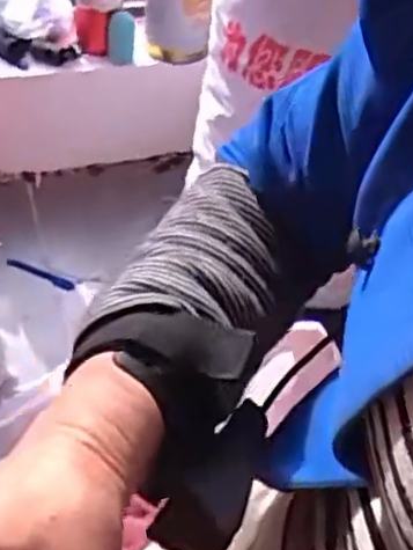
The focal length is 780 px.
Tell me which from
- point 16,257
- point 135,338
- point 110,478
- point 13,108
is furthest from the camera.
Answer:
point 13,108

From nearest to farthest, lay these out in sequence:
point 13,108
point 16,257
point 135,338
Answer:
point 135,338 → point 16,257 → point 13,108

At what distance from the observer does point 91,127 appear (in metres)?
1.527

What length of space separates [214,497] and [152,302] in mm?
76

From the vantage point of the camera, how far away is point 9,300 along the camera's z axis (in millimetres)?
1226

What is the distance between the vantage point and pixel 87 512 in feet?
0.766

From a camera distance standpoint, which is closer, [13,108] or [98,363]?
[98,363]

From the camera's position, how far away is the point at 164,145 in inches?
64.12

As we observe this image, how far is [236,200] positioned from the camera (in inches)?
13.47

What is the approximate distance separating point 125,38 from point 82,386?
1.272 meters

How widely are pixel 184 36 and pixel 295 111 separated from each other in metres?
1.109

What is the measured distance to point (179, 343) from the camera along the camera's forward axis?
0.946 feet

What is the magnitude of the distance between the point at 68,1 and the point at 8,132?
27.4cm

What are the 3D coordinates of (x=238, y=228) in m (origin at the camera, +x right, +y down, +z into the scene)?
(0.014, -0.020, 0.336)

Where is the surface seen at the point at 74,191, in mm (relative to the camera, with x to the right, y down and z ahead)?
(-245, -155, 1428)

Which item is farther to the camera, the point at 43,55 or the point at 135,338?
the point at 43,55

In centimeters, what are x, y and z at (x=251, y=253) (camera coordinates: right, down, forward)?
(1.9, -1.0, 33.2)

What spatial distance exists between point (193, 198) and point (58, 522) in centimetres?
16.5

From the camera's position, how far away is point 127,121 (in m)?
1.546

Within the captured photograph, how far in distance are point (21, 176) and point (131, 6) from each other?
0.388 m

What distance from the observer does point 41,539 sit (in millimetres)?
219

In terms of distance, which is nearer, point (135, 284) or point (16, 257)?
point (135, 284)

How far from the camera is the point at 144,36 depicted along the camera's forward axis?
54.07 inches
